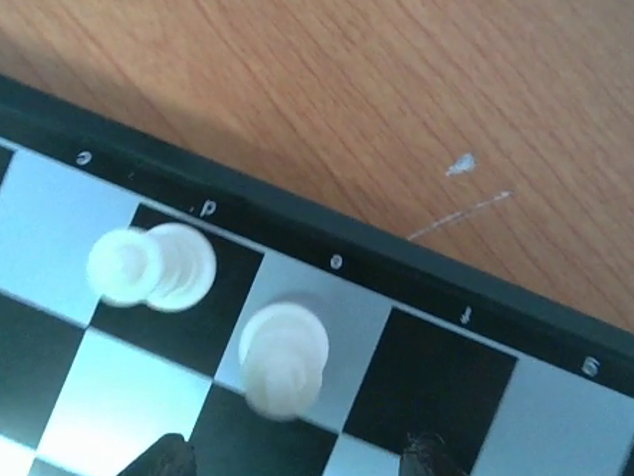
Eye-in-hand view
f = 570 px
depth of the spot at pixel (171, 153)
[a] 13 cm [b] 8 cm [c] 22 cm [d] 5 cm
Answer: a
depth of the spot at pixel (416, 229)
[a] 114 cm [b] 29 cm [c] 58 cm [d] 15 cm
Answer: d
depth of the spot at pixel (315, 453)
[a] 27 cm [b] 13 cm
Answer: b
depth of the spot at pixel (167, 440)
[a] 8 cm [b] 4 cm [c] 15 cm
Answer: a
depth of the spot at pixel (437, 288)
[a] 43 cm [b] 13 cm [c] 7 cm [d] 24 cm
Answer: b
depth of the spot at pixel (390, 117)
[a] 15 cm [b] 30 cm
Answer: a
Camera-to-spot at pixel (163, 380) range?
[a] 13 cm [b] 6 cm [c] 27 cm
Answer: a
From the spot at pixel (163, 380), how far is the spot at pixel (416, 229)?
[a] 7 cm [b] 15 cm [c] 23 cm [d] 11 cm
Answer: a
